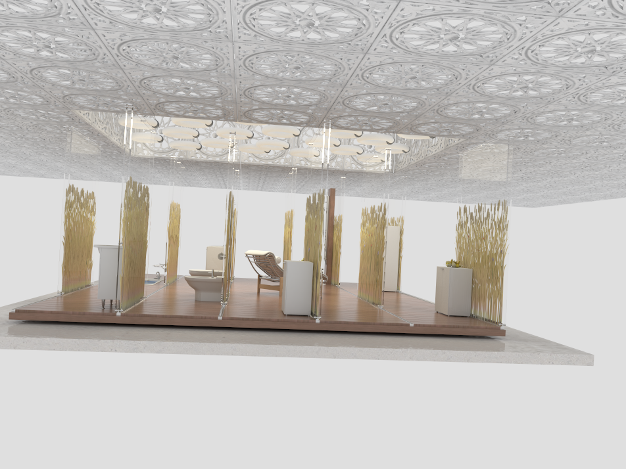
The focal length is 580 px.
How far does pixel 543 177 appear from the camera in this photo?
1354 cm

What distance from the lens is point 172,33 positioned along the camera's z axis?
5223 mm

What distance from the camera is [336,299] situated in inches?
418

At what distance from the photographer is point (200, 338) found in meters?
6.67

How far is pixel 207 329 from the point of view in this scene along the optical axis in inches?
290

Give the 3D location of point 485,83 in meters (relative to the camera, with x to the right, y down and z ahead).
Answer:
(1.84, -1.62, 6.24)

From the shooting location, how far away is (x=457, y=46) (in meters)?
5.18

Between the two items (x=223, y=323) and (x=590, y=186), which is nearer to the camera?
(x=223, y=323)

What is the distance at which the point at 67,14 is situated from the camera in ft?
16.0

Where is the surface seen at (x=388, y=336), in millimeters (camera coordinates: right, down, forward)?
(983, 1324, 7541)

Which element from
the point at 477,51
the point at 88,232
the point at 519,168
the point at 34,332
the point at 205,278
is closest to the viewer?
the point at 477,51

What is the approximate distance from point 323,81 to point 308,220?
2877mm

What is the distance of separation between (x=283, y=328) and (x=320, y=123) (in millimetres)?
3181

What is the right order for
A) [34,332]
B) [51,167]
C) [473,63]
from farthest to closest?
[51,167] > [34,332] > [473,63]

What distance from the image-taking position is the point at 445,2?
427cm

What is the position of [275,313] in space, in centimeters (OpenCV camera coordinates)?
(-52, 109, 800)

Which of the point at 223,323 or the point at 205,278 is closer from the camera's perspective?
the point at 223,323

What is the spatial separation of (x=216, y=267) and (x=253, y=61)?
8254 millimetres

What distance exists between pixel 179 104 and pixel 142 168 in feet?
3.40

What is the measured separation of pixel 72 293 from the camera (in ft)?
30.2

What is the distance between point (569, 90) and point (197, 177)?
12.8 metres

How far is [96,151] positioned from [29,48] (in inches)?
187
